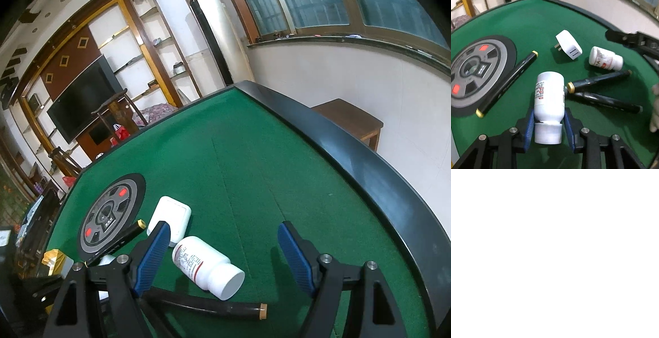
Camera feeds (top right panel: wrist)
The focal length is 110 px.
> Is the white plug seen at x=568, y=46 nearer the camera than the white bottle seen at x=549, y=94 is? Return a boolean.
False
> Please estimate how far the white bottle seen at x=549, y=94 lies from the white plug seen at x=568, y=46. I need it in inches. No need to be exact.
4 in.
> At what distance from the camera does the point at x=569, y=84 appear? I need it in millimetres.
147 mm.
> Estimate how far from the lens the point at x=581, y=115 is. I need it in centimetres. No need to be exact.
15 cm.
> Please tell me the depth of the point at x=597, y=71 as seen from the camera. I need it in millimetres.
189 mm.
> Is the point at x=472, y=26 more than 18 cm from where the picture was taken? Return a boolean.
True
